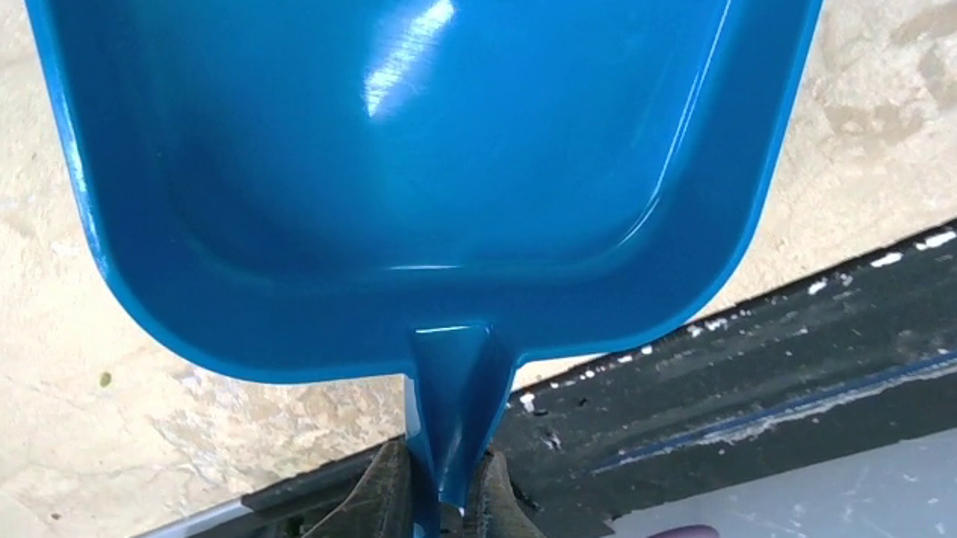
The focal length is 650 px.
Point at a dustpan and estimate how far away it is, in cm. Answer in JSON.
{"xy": [422, 180], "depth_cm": 12.1}
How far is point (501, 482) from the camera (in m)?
0.119
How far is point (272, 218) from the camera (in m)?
0.118
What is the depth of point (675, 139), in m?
0.128
